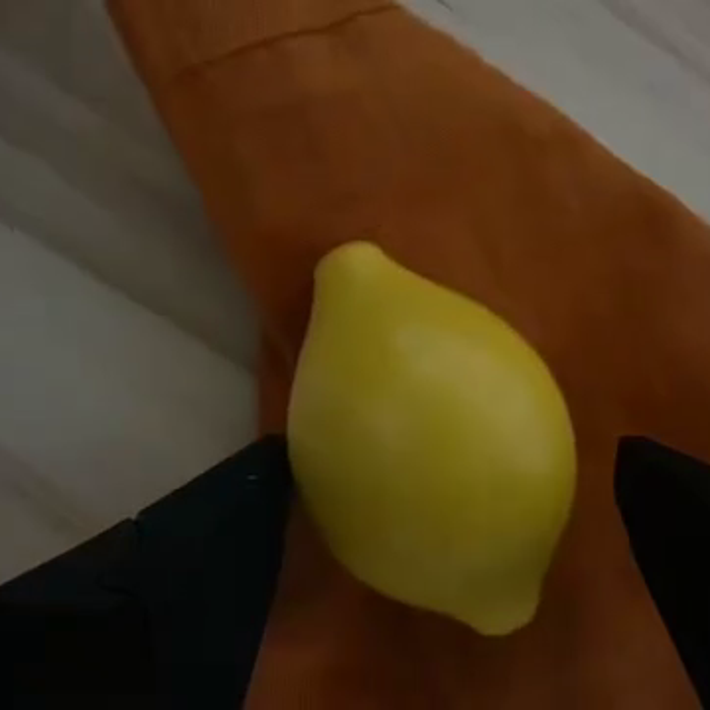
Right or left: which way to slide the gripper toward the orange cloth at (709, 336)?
Right.

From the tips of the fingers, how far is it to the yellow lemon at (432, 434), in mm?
26 millimeters.

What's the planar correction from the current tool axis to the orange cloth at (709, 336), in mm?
44 millimeters to the right, 22 millimeters up.

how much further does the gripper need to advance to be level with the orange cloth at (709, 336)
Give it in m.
0.009 meters.

